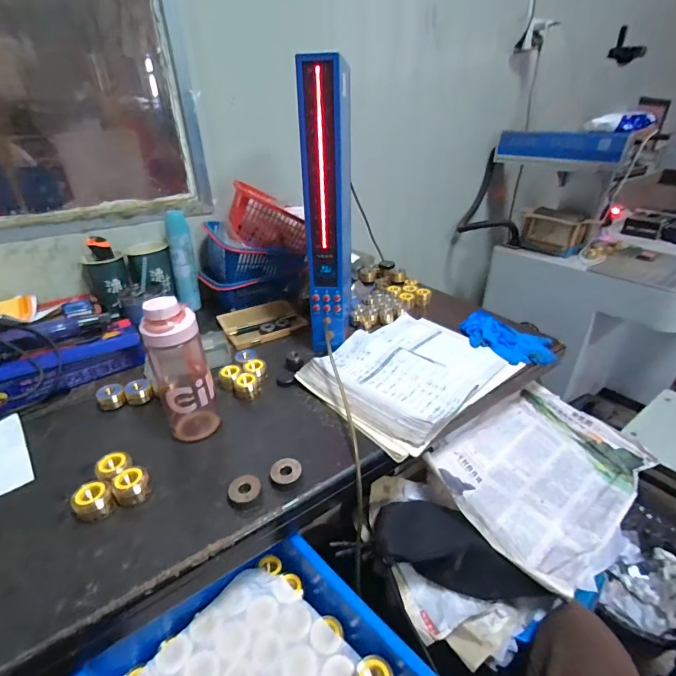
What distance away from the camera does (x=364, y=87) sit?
1.09 metres

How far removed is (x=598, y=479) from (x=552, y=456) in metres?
0.08

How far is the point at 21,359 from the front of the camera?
24.42 inches

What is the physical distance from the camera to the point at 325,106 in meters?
0.55

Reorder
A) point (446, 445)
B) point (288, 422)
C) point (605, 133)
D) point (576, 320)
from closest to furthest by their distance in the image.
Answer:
point (288, 422) < point (446, 445) < point (605, 133) < point (576, 320)

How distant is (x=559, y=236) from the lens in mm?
1208

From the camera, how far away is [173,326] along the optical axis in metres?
0.48

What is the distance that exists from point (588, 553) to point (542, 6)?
1.52 m

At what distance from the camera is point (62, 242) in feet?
2.55

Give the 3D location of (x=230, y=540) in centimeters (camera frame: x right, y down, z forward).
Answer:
(-12.3, 23.1, 43.6)

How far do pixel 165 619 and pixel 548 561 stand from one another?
0.53 metres

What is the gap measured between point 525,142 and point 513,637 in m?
1.35

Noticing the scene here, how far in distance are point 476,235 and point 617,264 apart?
484 millimetres

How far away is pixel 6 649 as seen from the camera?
0.35 m

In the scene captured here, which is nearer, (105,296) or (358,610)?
(358,610)

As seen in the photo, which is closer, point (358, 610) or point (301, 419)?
point (358, 610)

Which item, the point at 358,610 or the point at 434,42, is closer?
the point at 358,610

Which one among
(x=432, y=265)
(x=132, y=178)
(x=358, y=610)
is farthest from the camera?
(x=132, y=178)

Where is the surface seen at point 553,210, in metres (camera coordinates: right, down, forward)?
(0.750, -0.443, 1.327)

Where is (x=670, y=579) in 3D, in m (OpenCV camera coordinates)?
(0.710, 0.515, 0.813)

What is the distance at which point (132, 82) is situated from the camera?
7.238ft

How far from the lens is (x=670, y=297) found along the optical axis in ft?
3.20

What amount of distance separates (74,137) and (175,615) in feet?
8.79
